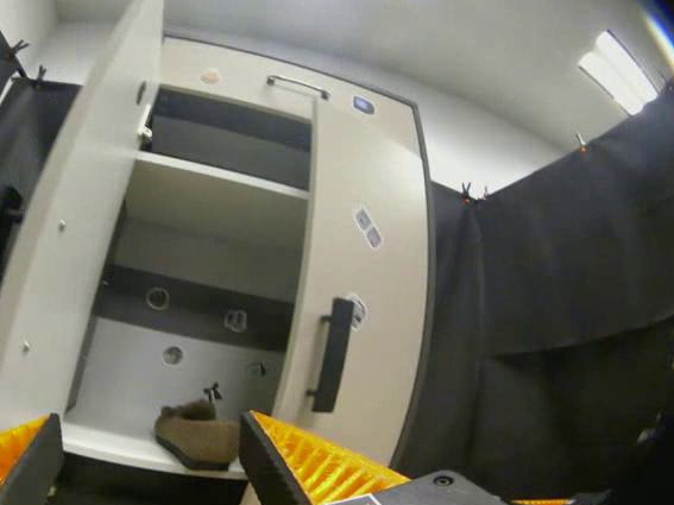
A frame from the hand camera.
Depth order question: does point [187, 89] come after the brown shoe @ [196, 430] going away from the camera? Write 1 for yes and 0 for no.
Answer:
1
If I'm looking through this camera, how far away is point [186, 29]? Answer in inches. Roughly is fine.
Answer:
74 in
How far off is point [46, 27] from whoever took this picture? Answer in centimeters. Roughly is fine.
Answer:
140 cm
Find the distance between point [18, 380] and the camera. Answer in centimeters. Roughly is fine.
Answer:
14 cm
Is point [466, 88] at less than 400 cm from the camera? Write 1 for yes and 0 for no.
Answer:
1
